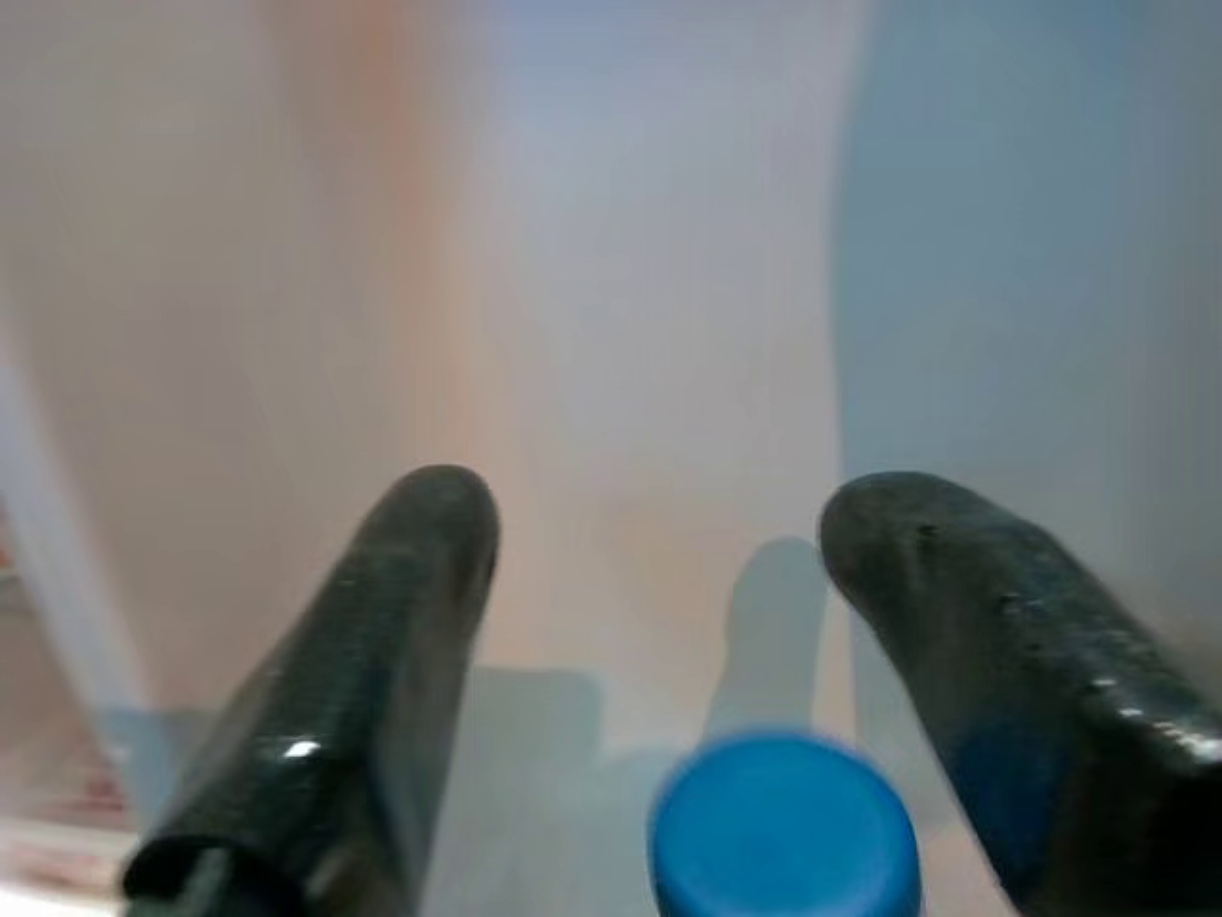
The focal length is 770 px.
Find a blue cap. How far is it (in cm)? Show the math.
Position in the image: (774, 822)
Opposite edges: (652, 825), (911, 825)
Span in pixels = 911 - 652 = 259 px
True span ≈ 2.6 cm
Distance from the camera = focal length · true span / span in pixels = 770 · 2.6 / 259 = 7.7 cm
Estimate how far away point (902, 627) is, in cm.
7.9
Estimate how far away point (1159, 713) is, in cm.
5.5
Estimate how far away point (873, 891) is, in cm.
7.1
